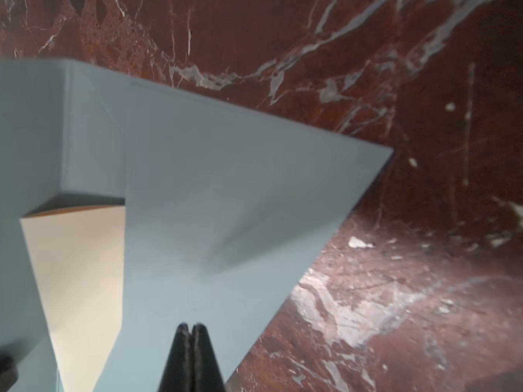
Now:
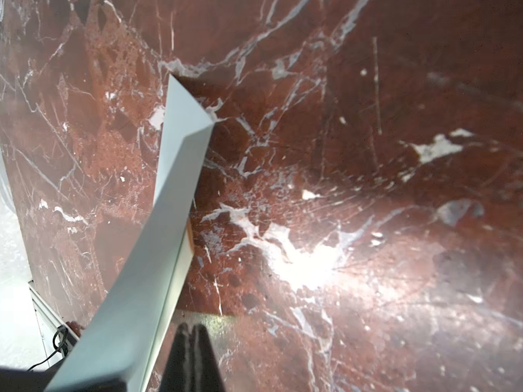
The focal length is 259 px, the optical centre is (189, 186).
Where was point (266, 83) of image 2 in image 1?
[310, 106]
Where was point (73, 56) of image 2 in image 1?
[66, 51]
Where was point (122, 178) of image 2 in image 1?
hidden
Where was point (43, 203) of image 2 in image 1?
hidden
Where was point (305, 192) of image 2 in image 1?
[353, 239]
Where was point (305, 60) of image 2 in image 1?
[367, 84]
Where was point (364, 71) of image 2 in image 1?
[451, 106]
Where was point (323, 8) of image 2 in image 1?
[399, 19]
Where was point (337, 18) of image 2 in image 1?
[419, 35]
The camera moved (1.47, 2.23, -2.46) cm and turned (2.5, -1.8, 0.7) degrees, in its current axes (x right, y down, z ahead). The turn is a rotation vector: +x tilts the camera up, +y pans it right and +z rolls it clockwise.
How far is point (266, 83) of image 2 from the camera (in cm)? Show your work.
Match in image 1: (310, 106)
Lens distortion: small, but non-square pixels can throw off triangulation
Depth ≈ 13.5 cm
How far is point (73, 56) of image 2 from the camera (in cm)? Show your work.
Match in image 1: (66, 51)
Lens distortion: small, but non-square pixels can throw off triangulation
Depth ≈ 26.5 cm
